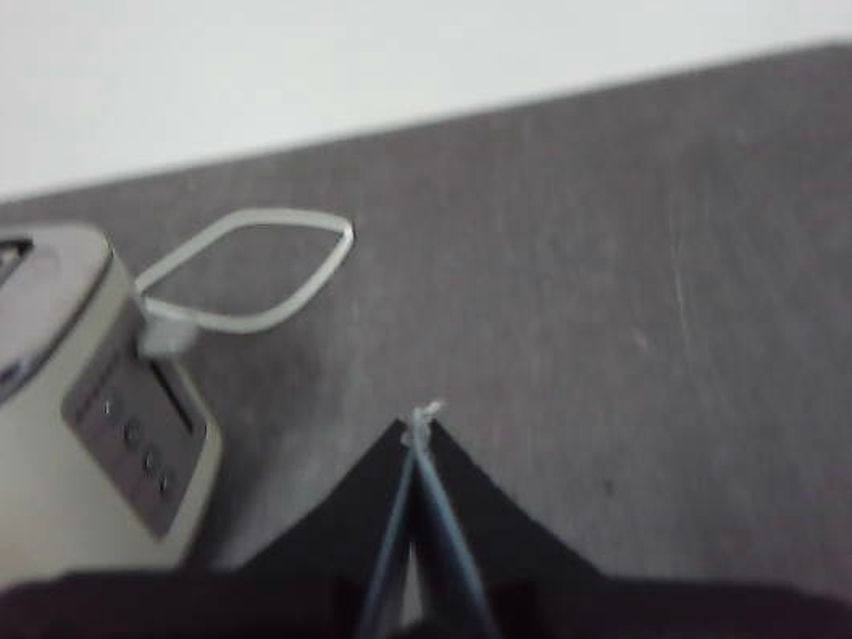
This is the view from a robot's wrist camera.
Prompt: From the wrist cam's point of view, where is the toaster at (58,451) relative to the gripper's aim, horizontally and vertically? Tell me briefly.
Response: Just 156 millimeters left and 104 millimeters down.

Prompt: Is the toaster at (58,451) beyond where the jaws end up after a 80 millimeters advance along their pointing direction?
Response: yes

